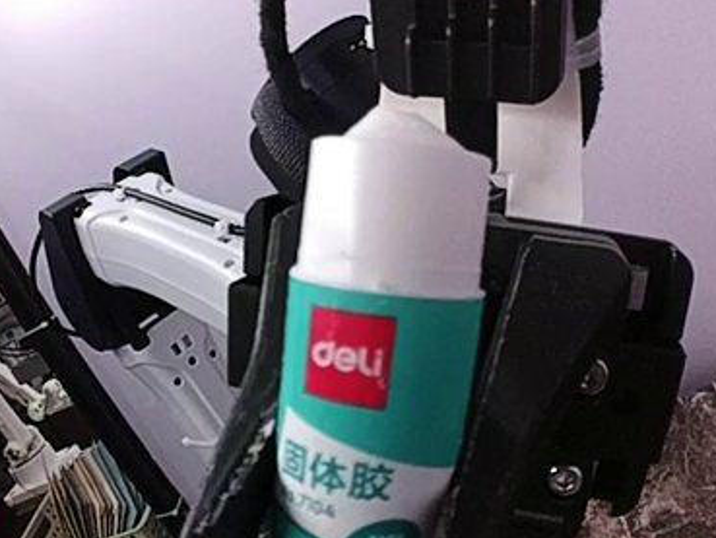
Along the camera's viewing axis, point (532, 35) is 4.4 inches out.
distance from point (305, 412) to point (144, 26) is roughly 24.4 inches
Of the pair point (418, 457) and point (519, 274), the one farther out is point (519, 274).
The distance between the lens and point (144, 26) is 23.7 inches.
